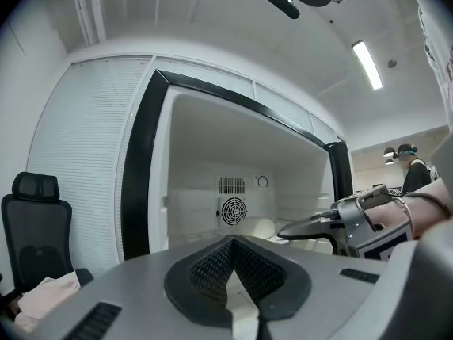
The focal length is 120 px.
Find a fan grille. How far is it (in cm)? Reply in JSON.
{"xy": [231, 212], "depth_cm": 32.2}
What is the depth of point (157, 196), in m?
0.082
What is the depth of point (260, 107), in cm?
14.8
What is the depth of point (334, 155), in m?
0.257
